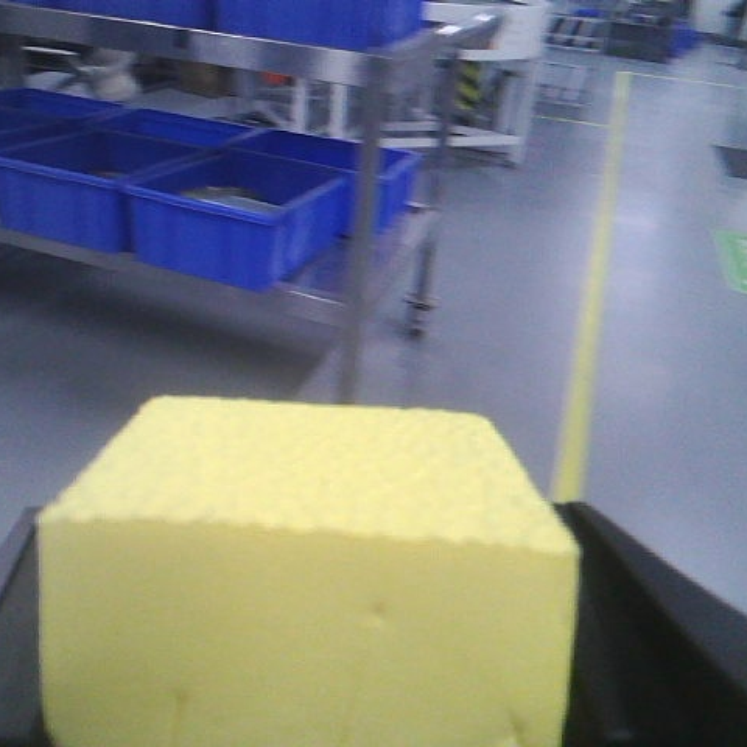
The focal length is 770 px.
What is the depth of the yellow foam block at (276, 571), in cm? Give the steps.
Real size ≈ 5.4 cm
Opposite edges: (41, 571), (578, 571)
Size in pixels = 578 - 41 = 537 px
Distance from the camera = focal length * real size / size in pixels = 770 * 5.4 / 537 = 7.7 cm
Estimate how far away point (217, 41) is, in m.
1.456
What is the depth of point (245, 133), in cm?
215.2
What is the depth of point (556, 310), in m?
2.553
